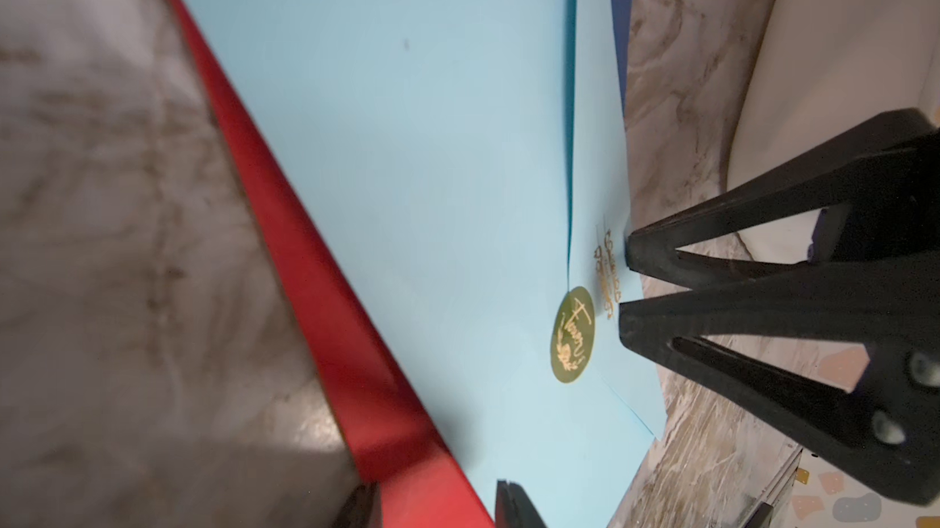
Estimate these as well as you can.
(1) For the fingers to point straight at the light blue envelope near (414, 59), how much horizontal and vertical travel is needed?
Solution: left 0.005 m; up 0.091 m
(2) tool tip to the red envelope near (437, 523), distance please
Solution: 0.021 m
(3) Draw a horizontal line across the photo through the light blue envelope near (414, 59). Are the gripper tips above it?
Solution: no
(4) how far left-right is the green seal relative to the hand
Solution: right 0.047 m
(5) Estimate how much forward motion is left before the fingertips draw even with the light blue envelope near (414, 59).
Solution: 0.027 m
